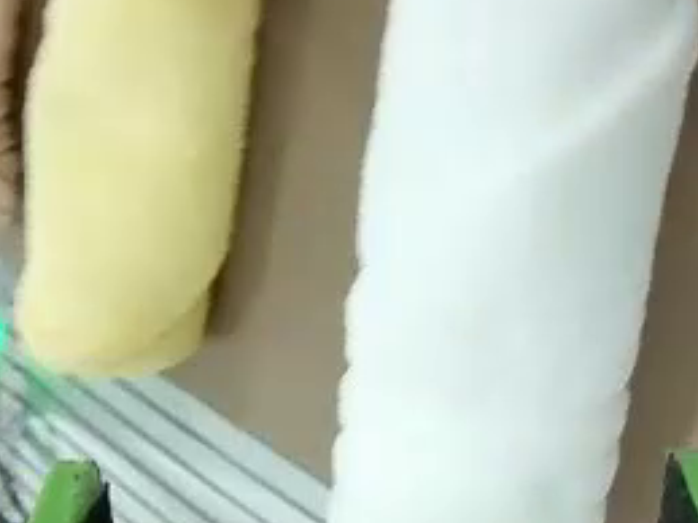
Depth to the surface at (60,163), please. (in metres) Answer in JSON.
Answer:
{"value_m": 0.367}
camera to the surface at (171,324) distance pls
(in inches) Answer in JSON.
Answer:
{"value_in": 15.7}
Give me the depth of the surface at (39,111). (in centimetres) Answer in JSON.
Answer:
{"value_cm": 36.9}
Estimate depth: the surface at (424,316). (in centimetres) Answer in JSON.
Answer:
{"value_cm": 25.0}
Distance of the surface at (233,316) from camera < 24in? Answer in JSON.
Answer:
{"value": true}
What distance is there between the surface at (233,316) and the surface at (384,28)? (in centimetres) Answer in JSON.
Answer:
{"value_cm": 14.6}
